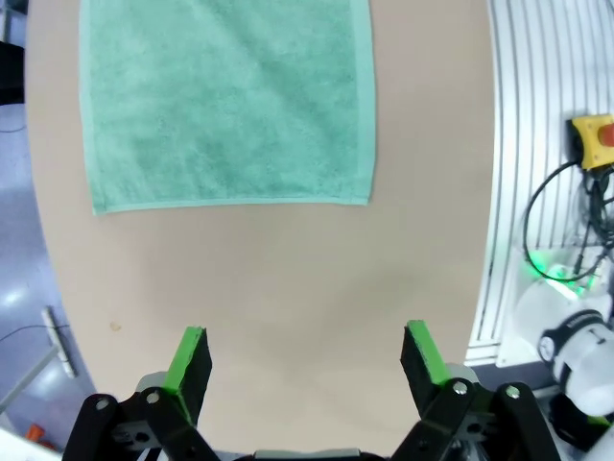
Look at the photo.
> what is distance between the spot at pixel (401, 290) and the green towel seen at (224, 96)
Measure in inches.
It's about 11.4 in.
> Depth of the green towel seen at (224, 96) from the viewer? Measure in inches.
Around 13.2 in.
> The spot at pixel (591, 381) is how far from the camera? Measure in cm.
That's 31.3 cm.
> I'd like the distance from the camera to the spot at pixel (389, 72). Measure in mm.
Roughly 318 mm from the viewpoint.
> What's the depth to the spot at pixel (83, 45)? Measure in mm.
The camera is 322 mm from the spot at pixel (83, 45).
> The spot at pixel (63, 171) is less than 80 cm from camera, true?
Yep.
